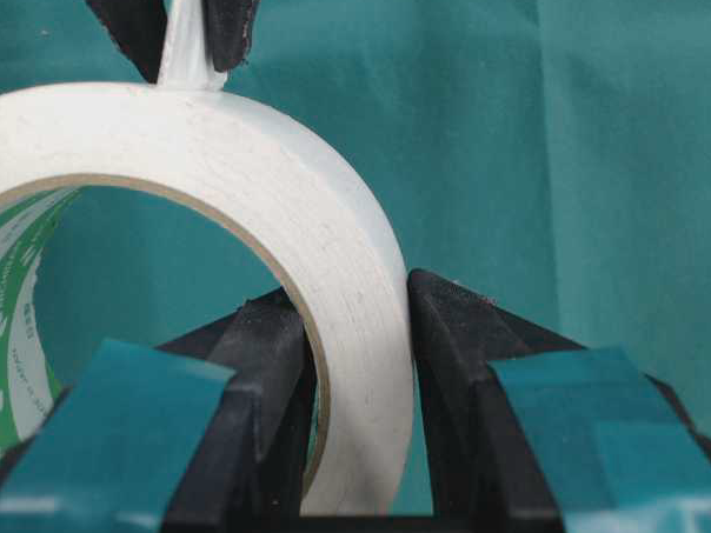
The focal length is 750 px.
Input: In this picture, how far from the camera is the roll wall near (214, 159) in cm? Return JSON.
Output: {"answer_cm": 11.7}
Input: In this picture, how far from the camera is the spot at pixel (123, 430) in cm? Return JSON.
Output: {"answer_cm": 7.8}
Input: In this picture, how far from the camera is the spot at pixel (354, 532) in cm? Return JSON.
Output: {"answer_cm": 8.2}
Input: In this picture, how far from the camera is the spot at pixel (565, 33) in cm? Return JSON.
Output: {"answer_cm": 24.8}
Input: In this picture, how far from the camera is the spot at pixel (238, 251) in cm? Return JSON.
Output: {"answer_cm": 26.0}
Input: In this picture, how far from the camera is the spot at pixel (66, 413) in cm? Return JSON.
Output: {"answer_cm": 8.0}
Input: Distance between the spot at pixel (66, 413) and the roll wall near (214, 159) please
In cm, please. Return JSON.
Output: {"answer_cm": 5.0}
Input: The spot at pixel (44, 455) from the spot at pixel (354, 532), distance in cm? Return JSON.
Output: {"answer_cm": 3.3}
